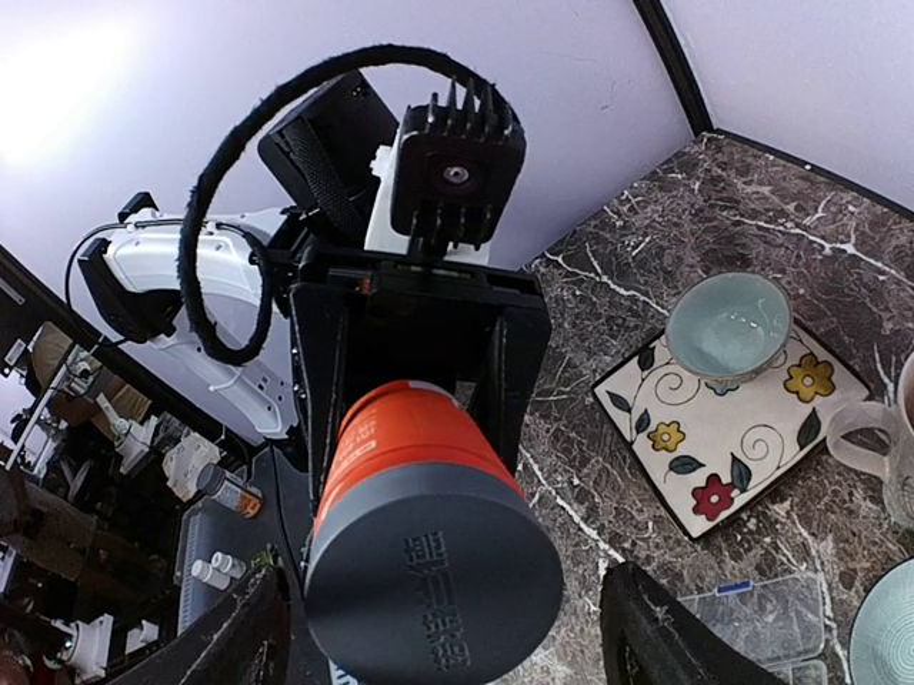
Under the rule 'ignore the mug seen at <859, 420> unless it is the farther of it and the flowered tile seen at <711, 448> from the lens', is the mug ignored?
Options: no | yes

yes

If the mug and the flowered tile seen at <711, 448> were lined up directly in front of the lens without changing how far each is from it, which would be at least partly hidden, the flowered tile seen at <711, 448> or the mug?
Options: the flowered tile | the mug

the flowered tile

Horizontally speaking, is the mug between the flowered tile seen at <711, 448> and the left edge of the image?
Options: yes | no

no

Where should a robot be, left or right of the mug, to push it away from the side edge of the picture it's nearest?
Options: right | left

right

